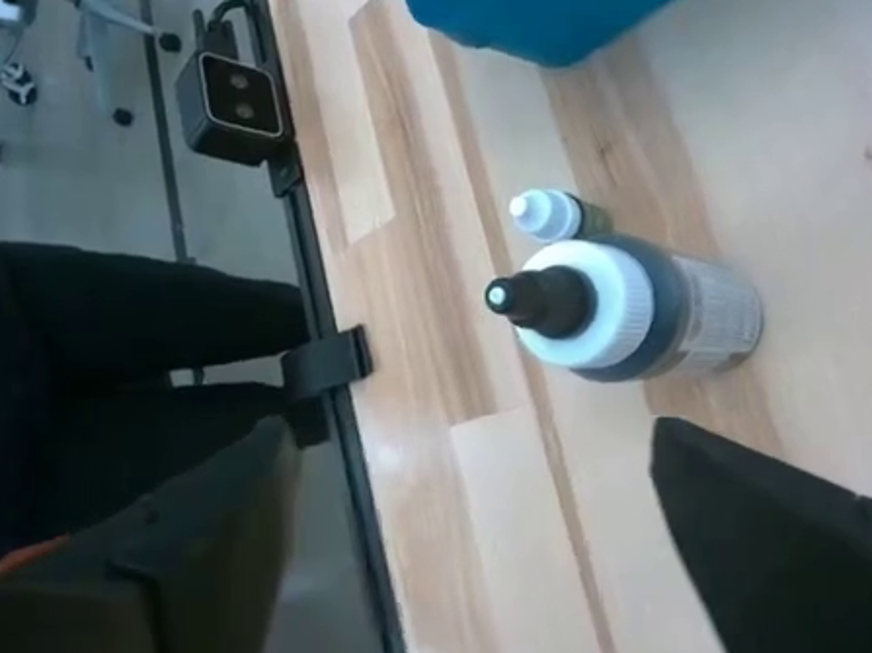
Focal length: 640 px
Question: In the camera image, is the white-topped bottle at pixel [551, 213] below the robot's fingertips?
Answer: no

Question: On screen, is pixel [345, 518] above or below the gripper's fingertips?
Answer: below

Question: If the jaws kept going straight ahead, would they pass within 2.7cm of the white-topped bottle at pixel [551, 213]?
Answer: no

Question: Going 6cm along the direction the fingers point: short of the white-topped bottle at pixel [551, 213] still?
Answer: yes

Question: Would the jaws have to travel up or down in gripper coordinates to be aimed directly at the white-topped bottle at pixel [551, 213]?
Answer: up

